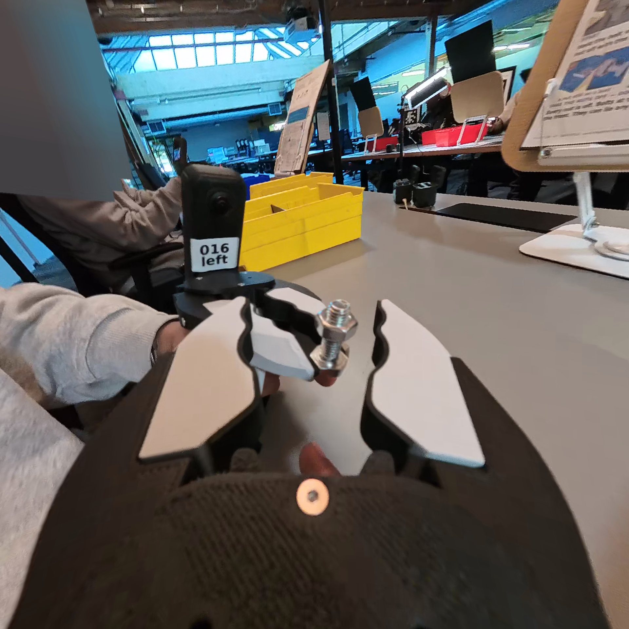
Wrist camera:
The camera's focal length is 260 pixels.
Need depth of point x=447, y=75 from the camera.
about 71.1 in
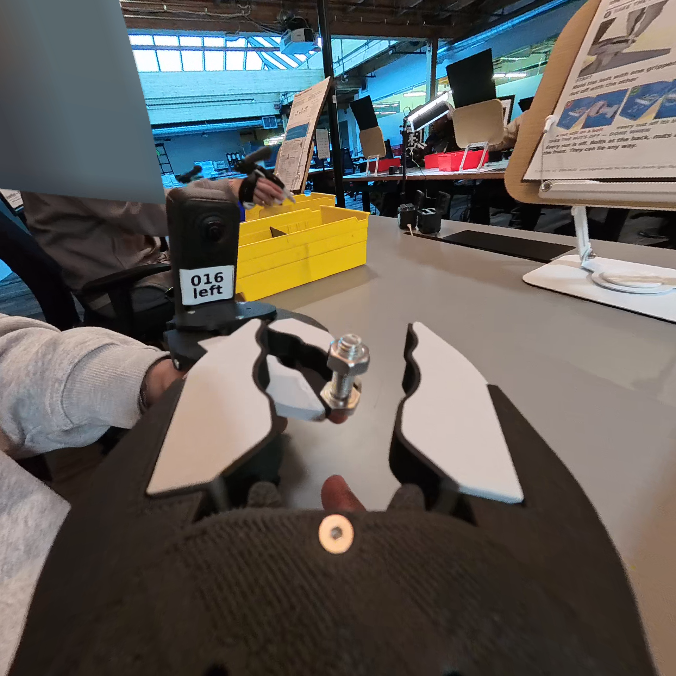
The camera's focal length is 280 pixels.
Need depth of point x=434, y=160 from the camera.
about 92.8 in
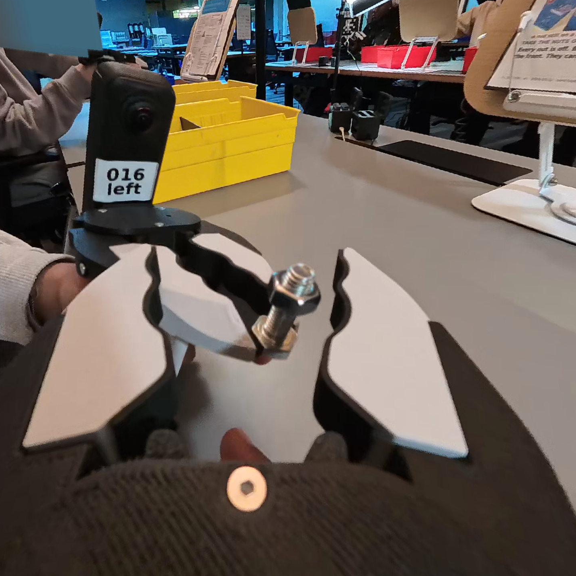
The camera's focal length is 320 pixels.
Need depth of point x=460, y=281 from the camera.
about 13.6 in
